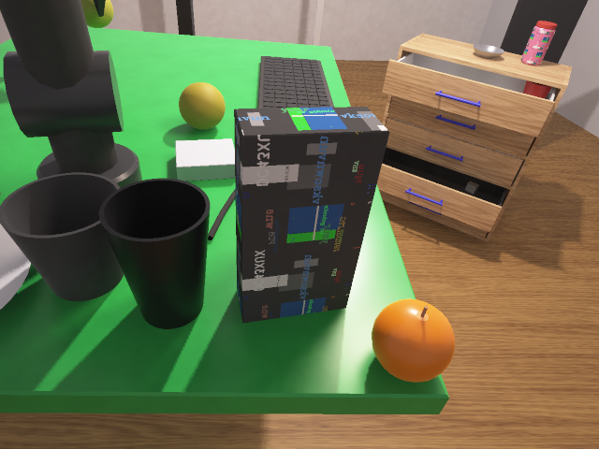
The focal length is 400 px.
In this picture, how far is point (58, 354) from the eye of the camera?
304 mm

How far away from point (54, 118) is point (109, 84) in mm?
60

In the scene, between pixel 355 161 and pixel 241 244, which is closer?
pixel 355 161

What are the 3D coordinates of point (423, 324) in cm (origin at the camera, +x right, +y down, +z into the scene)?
(8.8, 7.1, 28.5)

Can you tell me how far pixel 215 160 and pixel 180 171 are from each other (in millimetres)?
45

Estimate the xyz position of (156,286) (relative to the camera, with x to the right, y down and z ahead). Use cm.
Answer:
(-10.2, 4.5, 28.8)

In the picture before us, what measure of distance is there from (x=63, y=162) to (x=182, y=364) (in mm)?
257

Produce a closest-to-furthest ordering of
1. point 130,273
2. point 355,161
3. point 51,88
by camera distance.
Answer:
point 355,161 → point 130,273 → point 51,88

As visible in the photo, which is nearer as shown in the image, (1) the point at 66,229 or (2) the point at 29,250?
(2) the point at 29,250

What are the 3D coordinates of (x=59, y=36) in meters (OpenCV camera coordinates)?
(-0.198, -0.156, 0.332)

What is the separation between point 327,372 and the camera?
0.311 metres

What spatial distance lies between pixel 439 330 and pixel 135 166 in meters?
0.358

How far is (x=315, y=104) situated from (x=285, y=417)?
2.852 ft

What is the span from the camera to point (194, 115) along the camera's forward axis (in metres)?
0.566

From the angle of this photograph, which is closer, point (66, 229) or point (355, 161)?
point (355, 161)

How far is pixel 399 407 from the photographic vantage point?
1.023ft

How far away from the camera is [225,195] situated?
48.0 centimetres

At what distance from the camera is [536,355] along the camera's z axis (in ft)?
4.458

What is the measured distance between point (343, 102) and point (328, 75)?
5.62 inches

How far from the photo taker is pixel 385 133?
0.253 meters

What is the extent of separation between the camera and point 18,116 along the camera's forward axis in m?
0.362

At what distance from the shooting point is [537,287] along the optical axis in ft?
5.301

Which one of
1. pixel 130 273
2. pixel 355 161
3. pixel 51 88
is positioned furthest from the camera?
pixel 51 88
